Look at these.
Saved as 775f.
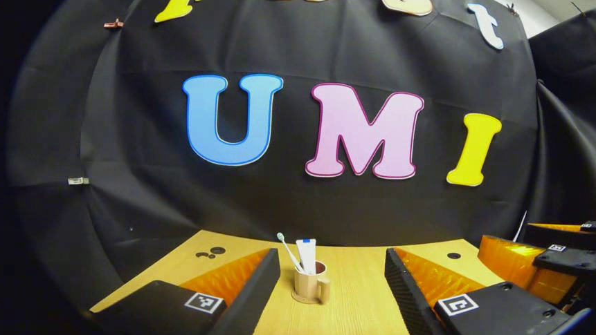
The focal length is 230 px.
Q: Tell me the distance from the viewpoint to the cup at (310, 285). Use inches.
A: 18.0 inches
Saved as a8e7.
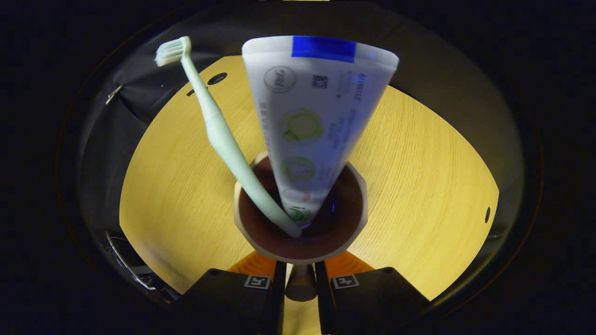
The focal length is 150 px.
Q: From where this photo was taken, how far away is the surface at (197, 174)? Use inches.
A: 7.8 inches
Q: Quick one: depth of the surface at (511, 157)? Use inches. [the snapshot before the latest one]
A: 22.7 inches
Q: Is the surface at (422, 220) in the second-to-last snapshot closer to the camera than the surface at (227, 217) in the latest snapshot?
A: no
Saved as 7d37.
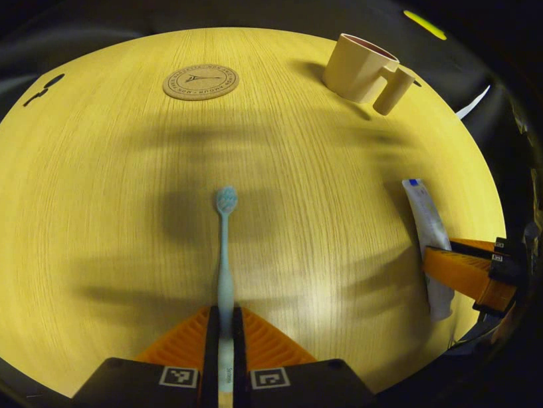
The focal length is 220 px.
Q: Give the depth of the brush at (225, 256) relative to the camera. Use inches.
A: 5.5 inches
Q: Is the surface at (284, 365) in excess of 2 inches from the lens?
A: yes
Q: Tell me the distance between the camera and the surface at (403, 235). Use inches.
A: 7.0 inches
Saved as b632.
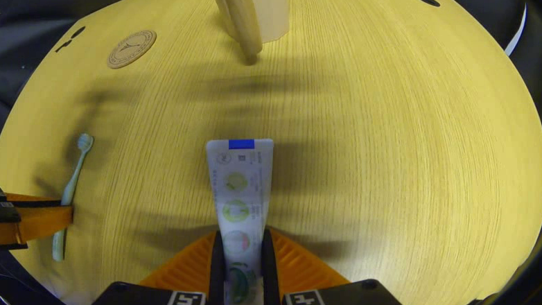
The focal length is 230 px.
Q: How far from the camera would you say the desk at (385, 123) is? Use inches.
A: 6.9 inches
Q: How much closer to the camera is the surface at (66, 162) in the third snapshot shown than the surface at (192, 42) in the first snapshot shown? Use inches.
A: 17.5 inches
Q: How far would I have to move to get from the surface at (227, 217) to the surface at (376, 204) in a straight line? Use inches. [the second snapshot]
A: 7.7 inches
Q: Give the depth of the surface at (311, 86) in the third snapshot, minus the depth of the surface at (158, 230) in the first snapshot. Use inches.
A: -17.6 inches
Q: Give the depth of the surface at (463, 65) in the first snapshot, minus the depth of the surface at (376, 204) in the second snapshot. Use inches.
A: 14.3 inches
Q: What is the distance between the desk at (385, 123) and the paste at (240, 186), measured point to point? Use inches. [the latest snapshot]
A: 5.4 inches
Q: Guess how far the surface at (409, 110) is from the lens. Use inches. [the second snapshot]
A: 8.2 inches
